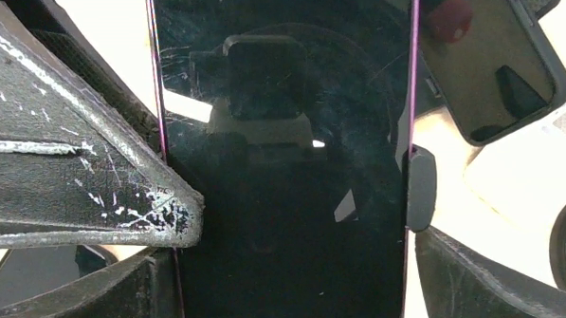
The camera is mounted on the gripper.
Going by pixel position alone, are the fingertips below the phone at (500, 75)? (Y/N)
Y
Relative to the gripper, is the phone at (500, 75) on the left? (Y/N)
N
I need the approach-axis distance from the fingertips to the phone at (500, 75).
11.8 centimeters
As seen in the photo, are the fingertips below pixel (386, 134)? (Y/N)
Y
